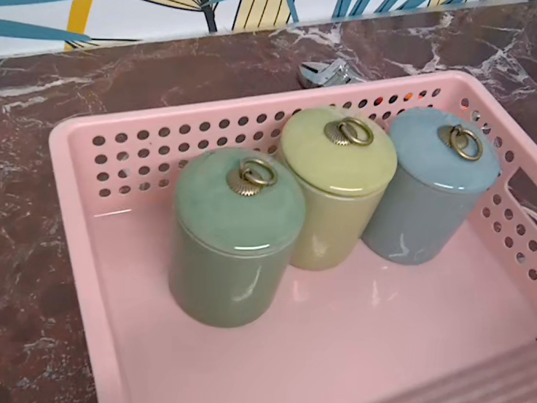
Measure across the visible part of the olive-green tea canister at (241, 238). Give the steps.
True size ≈ 6.9 cm
Edges: (174, 233), (294, 242)
Apparent size = √((294 − 174)² + (242 − 233)²) = 120 px
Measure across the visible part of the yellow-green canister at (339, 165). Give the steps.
True size ≈ 10.0 cm
Edges: (334, 108), (347, 255)
Apparent size = √((347 − 334)² + (255 − 108)²) = 148 px
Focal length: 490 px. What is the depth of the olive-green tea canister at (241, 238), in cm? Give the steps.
Distance from the camera = focal length × true size ÷ apparent size = 490 × 6.9 ÷ 120 = 28.2 cm
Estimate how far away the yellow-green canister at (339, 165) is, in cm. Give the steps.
Distance from the camera = focal length × true size ÷ apparent size = 490 × 10.0 ÷ 148 = 33.1 cm
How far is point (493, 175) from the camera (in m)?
0.34
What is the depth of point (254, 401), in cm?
31.1
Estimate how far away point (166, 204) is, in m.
0.39
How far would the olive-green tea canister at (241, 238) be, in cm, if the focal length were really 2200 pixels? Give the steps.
Distance from the camera = focal length × true size ÷ apparent size = 2200 × 6.9 ÷ 120 = 126.5 cm
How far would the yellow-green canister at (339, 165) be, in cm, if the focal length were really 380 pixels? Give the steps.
Distance from the camera = focal length × true size ÷ apparent size = 380 × 10.0 ÷ 148 = 25.7 cm
